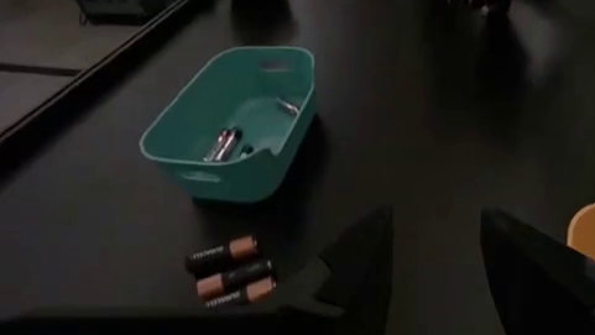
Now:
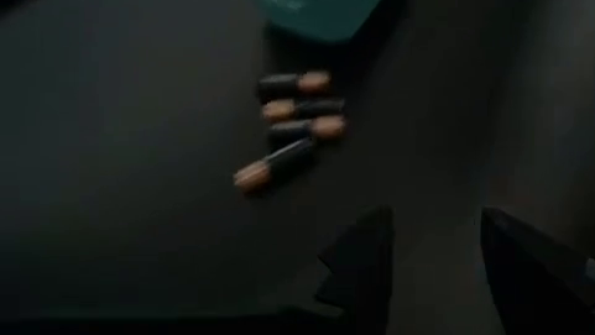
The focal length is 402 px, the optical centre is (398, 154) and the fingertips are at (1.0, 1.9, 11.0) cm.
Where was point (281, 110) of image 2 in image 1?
[212, 286]
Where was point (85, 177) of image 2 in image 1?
out of view
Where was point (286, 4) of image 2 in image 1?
[204, 178]
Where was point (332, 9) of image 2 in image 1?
[249, 174]
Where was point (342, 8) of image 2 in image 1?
[258, 171]
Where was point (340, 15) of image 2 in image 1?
[259, 177]
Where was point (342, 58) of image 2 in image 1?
[272, 207]
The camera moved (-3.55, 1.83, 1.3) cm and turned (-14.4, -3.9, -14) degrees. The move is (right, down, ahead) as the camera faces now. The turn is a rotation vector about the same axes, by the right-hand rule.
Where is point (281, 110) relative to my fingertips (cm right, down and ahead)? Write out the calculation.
In image 1: (212, 286)
Lens distortion: small
Corrected for the turn = (212, 286) rotated by (14.4, 3.9, 14) degrees = (237, 137)
Parallax in x = 237 - 281 = -44 px
Pixels from centre = 237 - 398 = -161 px
Depth = (focal length × move right - pixels from centre × move ahead) / parallax = (402 × (-3.55) - (-161) × 1.3) / (-44) = (-1427.1 - (-209.3)) / (-44) = -1217.8 / (-44) = 27.7 cm
Right of the camera = (x - centre x) × depth / focal length = (281 - 398) × 27.7 / 402 = -8.1 cm
Down from the camera = (y - centre y) × depth / focal length = (110 - 154) × 27.7 / 402 = -3.0 cm
Offset = (right, down, depth) - fingertips = (-8.1, -3.0, 27.7) - (1.0, 1.9, 11.0) = (-9.1, -4.9, 16.7) cm
Would closing now pinch that exact spot? no
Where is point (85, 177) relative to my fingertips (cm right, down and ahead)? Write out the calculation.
In image 1: out of view, so can't triangulate
Depth ≈ 25.4 cm
Right of the camera ≈ -20.0 cm
Down from the camera ≈ 1.5 cm
Offset = (right, down, depth) - fingertips = (-20.0, 1.5, 25.4) - (1.0, 1.9, 11.0) = (-21.0, -0.4, 14.4) cm
Would closing now pinch that exact spot? no
